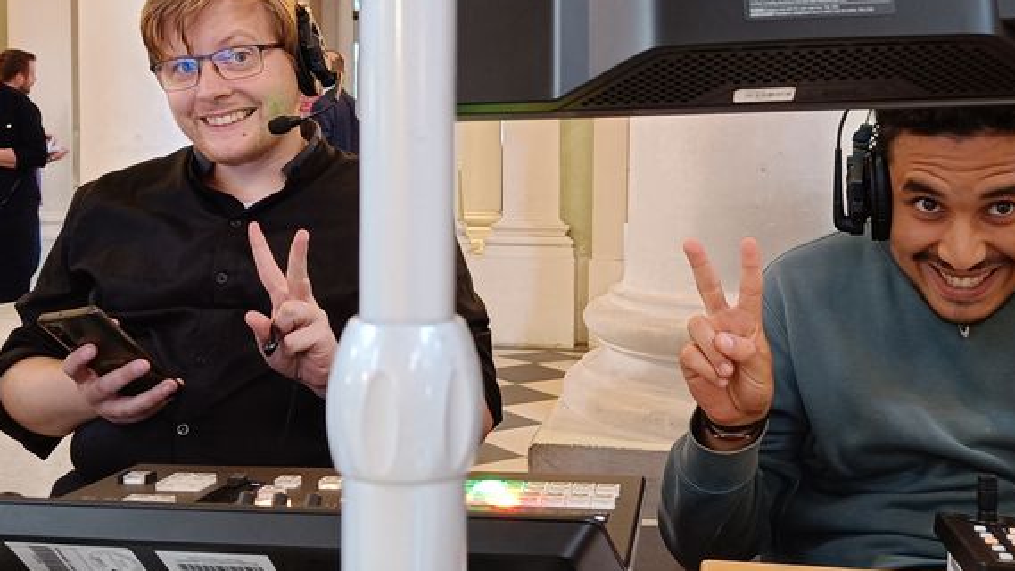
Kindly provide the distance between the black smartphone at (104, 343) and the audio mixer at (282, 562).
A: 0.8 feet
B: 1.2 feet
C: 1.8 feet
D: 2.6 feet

C

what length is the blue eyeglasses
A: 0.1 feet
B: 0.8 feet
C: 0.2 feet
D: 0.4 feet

D

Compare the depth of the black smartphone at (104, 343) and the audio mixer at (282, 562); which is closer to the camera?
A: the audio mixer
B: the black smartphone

A

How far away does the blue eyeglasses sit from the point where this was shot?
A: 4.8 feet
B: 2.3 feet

A

